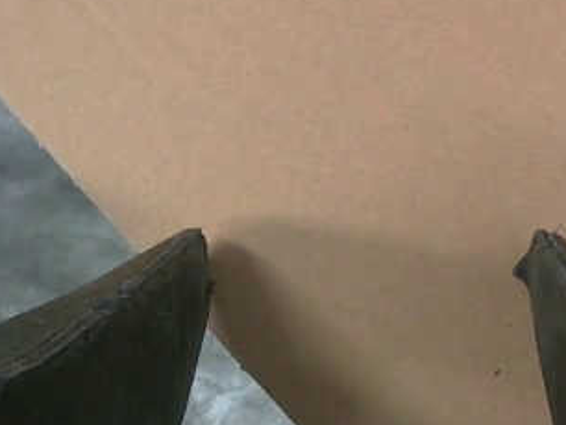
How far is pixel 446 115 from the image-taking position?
152 mm

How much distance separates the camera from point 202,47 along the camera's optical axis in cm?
16.4

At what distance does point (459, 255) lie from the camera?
15.0 centimetres

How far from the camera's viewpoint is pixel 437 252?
0.494ft

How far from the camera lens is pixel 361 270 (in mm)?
154

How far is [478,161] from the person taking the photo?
15.0 centimetres

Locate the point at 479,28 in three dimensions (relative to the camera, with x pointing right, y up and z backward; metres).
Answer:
(0.043, 0.040, -0.153)

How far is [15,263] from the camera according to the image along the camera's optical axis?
0.268m

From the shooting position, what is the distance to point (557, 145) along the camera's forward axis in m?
0.147

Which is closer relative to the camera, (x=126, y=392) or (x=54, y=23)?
(x=126, y=392)

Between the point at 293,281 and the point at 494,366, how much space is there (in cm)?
4.5

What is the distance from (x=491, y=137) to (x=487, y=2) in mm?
31

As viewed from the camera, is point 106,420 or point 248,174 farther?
point 248,174

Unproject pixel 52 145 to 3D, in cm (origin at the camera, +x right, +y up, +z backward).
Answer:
(-5.0, 1.5, -16.9)

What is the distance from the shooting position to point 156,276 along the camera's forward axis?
0.122 m

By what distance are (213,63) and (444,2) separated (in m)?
0.053

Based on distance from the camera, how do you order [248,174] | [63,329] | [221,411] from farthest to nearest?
[221,411] > [248,174] > [63,329]

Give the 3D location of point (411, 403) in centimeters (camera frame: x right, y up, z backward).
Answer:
(2.7, -3.9, -15.1)

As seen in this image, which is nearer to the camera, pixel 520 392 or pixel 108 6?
pixel 520 392

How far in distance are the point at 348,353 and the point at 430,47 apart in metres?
0.068

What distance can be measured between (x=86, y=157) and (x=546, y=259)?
0.101 metres

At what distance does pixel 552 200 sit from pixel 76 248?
0.552 feet

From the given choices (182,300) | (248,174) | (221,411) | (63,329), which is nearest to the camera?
(63,329)
